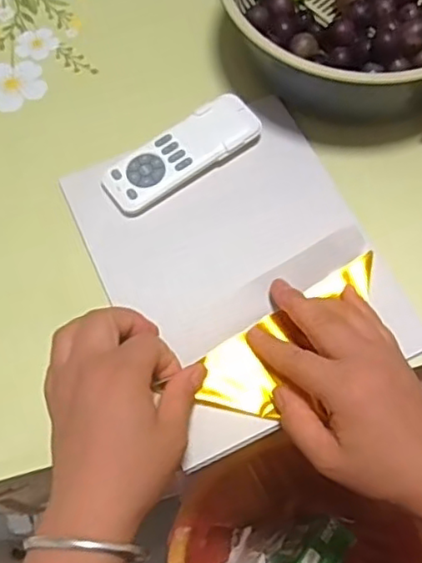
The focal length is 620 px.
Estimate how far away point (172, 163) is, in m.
0.473
